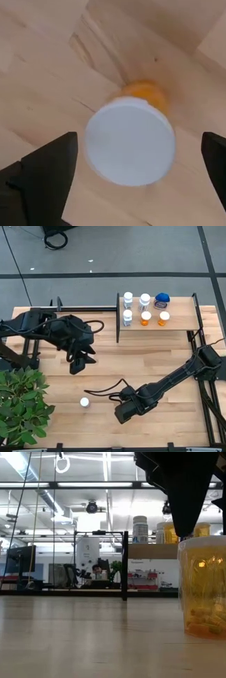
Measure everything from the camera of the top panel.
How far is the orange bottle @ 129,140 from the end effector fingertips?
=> 7mm
